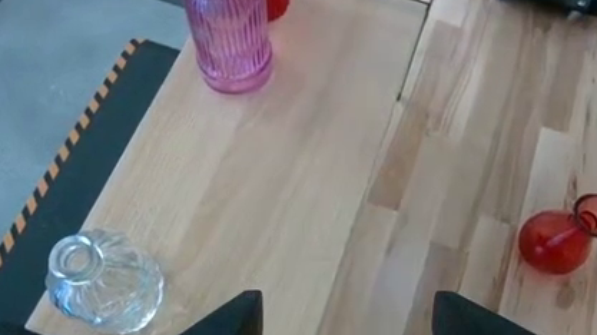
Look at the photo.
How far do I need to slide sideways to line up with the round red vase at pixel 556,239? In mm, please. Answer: 229 millimeters to the right
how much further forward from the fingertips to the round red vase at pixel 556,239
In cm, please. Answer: around 32.9 centimeters
